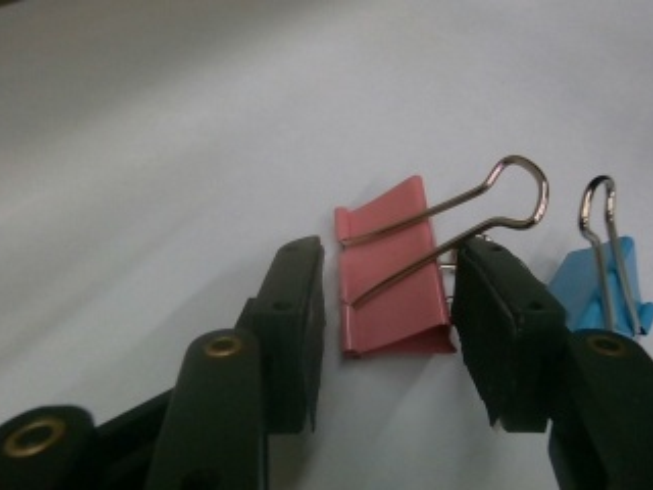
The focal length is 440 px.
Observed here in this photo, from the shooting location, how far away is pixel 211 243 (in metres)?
0.12

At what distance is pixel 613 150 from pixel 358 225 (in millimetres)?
120

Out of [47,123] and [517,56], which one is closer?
[47,123]

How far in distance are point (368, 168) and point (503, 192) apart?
0.05 m

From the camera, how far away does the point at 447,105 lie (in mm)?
166

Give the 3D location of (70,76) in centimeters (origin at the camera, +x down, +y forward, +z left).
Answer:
(-5.4, 14.5, 8.2)

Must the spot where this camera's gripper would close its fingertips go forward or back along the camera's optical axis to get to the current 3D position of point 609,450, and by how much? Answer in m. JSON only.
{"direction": "back", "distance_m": 0.065}

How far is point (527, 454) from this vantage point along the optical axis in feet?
0.33

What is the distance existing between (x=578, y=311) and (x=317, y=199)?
75 mm

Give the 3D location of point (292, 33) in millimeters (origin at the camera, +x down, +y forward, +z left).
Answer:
(-84, 175, 13)

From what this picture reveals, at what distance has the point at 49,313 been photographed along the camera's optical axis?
0.10 m

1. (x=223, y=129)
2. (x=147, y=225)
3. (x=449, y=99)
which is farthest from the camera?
(x=449, y=99)

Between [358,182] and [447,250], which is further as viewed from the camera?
[358,182]

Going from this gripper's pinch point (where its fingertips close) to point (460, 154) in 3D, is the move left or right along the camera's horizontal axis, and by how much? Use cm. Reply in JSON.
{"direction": "right", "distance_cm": 3.2}

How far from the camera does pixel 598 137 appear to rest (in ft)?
0.55

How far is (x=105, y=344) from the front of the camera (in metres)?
0.10

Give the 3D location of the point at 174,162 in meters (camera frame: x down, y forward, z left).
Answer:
(-0.024, 0.133, 0.045)

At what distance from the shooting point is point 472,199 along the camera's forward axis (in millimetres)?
141

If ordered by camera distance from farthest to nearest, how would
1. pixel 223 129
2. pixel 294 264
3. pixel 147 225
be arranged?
pixel 223 129 > pixel 147 225 > pixel 294 264

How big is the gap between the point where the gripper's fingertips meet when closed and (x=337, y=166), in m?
0.04

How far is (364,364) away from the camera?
0.10 m

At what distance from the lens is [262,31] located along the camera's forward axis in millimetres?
173

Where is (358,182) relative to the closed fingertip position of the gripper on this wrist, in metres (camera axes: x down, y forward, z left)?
(-0.027, 0.026, 0.005)

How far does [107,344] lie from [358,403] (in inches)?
2.31

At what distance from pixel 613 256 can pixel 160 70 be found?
0.15 meters

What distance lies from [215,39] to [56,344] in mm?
120

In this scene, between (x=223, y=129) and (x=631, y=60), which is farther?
(x=631, y=60)
